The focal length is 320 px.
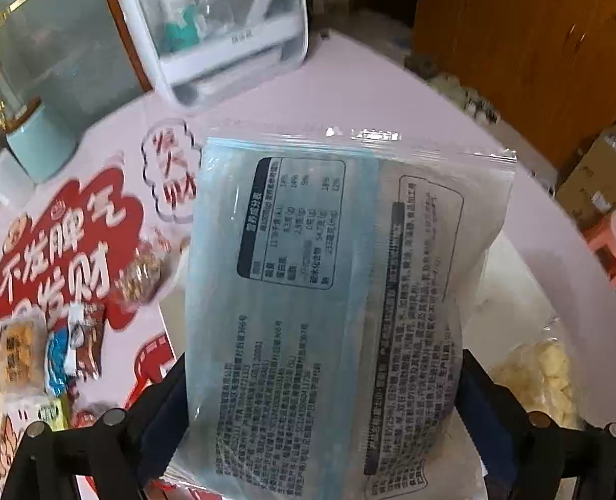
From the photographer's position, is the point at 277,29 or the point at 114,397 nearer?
the point at 114,397

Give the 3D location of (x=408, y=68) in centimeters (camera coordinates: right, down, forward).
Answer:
(62.2, -117.1, 169.1)

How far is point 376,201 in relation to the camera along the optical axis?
107 millimetres

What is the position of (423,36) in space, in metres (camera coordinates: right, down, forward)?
(0.729, -1.425, 1.617)

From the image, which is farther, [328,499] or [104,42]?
[104,42]

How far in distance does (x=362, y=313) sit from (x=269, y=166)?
6.0cm

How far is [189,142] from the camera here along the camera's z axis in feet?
1.339

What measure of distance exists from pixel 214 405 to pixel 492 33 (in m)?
1.940

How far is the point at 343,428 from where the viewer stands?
3.45 inches

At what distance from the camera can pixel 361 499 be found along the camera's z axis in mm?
80

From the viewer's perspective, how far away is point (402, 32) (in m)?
2.114

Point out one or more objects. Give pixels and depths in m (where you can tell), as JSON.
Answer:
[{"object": "squeeze bottle", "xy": [4, 171]}, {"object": "clear storage box", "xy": [219, 13]}, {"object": "white bin", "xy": [510, 279], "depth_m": 0.207}, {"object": "blue-grey snack packet", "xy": [326, 309], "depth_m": 0.098}, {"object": "pink printed tablecloth", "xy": [377, 90], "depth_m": 0.439}]

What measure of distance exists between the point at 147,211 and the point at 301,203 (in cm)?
31.8

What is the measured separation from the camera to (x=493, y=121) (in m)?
1.438

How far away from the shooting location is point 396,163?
0.365ft

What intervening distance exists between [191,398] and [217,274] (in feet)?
0.140

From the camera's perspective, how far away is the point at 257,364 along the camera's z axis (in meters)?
0.094

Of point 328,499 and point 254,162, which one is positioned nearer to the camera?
point 328,499
